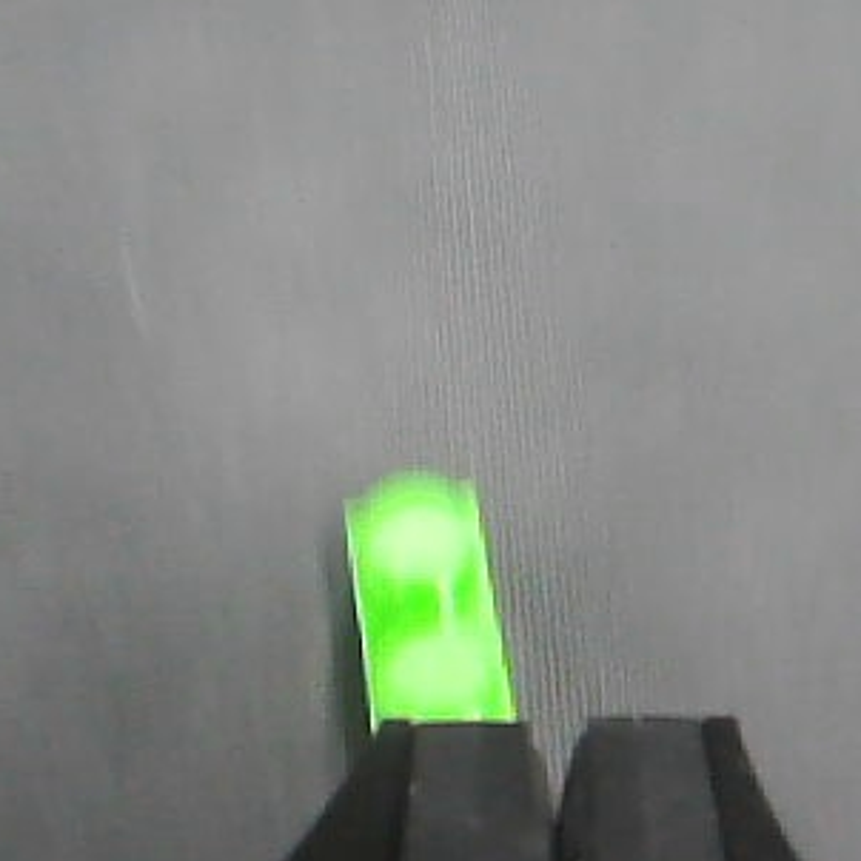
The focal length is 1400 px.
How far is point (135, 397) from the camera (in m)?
0.368
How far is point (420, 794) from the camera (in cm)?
10.0
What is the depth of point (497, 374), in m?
0.376
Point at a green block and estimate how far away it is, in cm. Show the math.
Position in the image: (434, 660)
Edge pixels: (358, 610), (491, 592)
Apparent size = sqrt((491 - 358)**2 + (610 - 592)**2) = 134 px
Actual size ~ 2.9 cm
Distance = focal length * actual size / apparent size = 1400 * 2.9 / 134 = 30.3 cm
